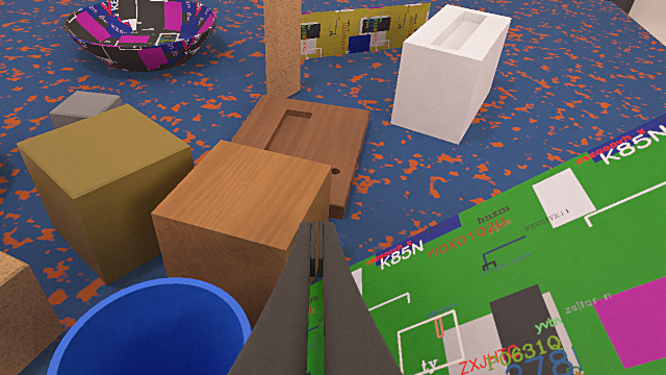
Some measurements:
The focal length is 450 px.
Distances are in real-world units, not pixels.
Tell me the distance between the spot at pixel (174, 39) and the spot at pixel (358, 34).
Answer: ~15.6 centimetres
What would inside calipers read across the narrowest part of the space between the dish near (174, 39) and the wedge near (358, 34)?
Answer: ~4.3 centimetres
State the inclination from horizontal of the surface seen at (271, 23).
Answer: ~90°
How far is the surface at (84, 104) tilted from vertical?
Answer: ~90°
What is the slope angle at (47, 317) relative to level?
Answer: ~90°
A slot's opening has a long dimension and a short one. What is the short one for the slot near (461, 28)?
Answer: ~1.7 centimetres
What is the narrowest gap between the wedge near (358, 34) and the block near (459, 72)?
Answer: ~6.0 centimetres
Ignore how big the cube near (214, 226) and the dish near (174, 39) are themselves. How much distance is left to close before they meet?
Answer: ~16.5 centimetres
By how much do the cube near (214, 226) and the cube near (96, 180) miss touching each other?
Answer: ~1.0 centimetres
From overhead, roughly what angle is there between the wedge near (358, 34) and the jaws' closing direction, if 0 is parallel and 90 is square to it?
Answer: ~23°
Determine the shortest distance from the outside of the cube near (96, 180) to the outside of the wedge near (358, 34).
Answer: ~17.3 centimetres
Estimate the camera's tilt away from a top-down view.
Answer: ~51°
